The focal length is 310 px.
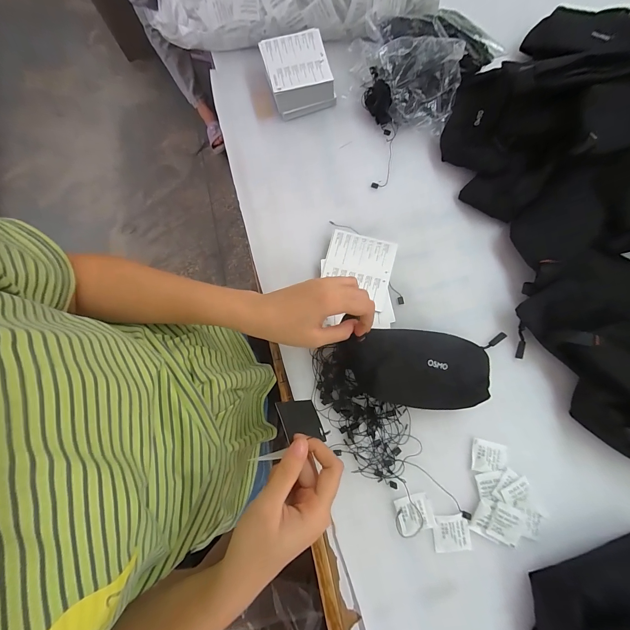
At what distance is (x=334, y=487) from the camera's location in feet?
0.82

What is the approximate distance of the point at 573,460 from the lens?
0.38m

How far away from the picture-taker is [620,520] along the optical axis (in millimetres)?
364

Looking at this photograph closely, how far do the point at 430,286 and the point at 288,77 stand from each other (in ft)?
1.22

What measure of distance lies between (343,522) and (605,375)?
360mm

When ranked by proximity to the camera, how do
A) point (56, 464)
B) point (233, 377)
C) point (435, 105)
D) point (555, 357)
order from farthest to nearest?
1. point (435, 105)
2. point (555, 357)
3. point (233, 377)
4. point (56, 464)

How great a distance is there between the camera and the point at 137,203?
1.36m

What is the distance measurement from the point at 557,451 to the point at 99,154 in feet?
6.50

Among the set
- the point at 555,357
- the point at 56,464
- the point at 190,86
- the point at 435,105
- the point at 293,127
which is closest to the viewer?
the point at 56,464

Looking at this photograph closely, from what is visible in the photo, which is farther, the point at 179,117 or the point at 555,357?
the point at 179,117

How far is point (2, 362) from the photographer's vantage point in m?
0.18

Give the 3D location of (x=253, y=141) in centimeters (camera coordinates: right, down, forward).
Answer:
(-10.1, -28.3, 49.7)

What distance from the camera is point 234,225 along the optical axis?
131.8 centimetres

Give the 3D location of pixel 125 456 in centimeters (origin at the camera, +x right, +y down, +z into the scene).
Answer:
(-14.2, 10.6, 22.8)

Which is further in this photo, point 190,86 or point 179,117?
point 179,117

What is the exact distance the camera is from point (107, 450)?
0.22 m

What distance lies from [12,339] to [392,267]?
1.291ft

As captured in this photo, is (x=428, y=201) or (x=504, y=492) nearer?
(x=504, y=492)

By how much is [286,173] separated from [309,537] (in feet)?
1.52

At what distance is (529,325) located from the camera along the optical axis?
0.39 metres

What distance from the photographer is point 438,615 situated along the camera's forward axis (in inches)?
14.27

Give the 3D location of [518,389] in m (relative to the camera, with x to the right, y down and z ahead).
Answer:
(0.267, 0.097, 0.399)

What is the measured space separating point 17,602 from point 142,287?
245mm
